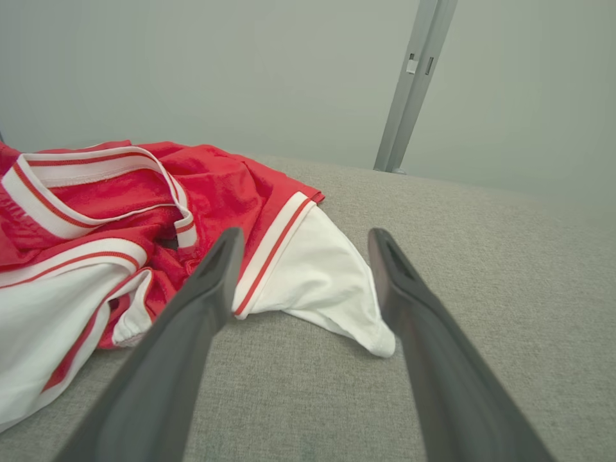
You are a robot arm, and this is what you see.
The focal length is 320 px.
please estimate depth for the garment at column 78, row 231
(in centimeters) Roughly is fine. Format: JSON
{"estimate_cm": 18}
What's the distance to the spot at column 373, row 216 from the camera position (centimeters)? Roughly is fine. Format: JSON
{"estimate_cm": 34}
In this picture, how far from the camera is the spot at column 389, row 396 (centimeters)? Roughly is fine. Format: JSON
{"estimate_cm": 20}
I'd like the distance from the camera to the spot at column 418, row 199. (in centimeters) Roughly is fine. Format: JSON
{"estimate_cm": 39}
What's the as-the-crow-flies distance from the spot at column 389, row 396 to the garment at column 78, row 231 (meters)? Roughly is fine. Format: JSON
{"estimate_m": 0.21}
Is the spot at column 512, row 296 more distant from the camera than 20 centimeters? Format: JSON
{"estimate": true}
